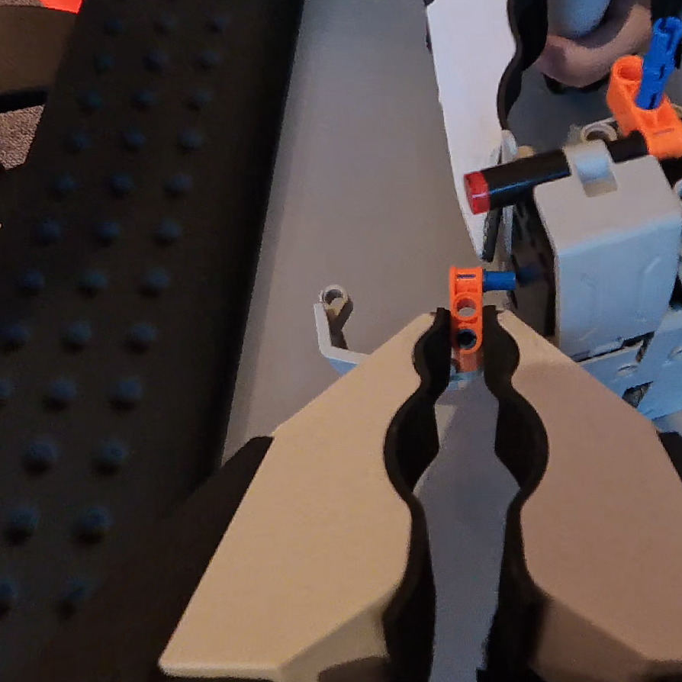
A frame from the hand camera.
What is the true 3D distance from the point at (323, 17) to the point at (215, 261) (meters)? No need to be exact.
0.15 meters
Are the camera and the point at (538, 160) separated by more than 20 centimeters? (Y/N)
N
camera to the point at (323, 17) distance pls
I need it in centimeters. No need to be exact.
31 centimeters
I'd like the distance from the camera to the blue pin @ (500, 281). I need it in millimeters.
138 millimeters
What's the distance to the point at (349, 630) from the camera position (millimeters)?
67 millimeters
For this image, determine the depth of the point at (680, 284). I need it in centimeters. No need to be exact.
12 centimeters
